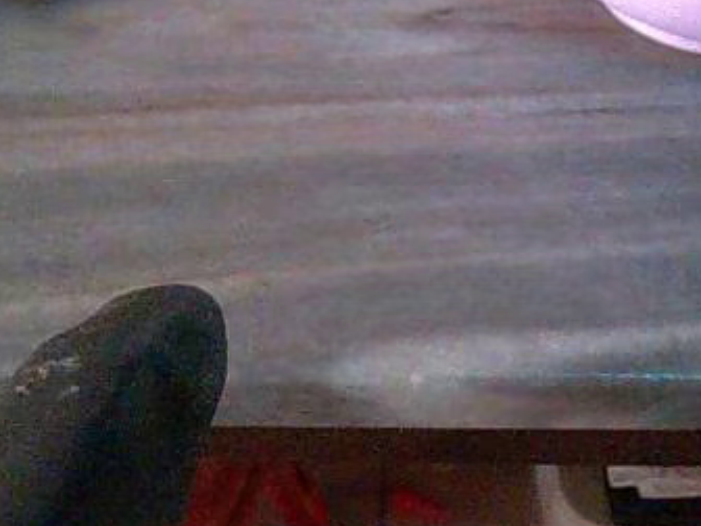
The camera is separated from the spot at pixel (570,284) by 6.3 in.
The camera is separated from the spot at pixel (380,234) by 6.8 in.
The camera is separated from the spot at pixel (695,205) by 6.9 in.
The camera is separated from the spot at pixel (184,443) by 3.4 in.
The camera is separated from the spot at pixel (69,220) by 7.1 in.
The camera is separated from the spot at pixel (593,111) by 7.8 in.
